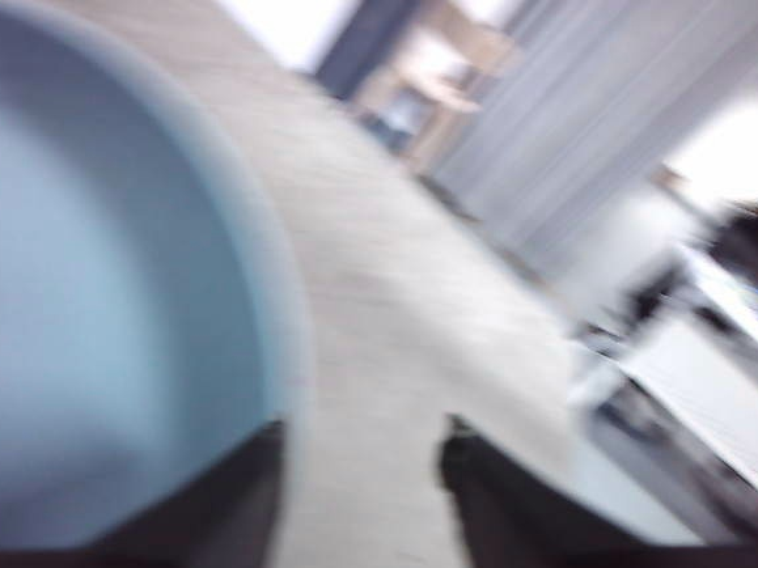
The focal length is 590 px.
Tell me if the tool tip is pointed at the blue plate at (84, 301) with no more than 1.7 inches of miss. Yes or no? -> No.
Along the approach axis only, how far from the fingertips to the blue plate at (84, 301) in inches? -> Roughly 3.1 inches.
